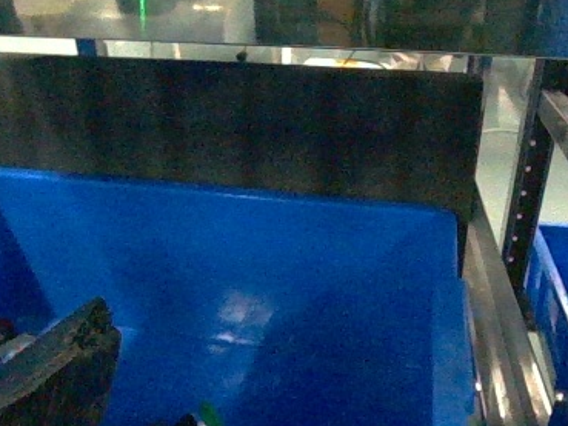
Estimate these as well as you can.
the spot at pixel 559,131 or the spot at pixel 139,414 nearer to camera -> It looks like the spot at pixel 139,414 is nearer.
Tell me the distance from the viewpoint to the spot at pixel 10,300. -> About 667 mm from the camera.
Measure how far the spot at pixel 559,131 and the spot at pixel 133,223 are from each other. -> Estimated: 542 mm.
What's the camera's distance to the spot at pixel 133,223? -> Looks like 602 mm.
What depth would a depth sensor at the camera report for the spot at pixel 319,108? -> 532 mm, roughly.
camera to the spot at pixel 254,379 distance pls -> 586 mm.
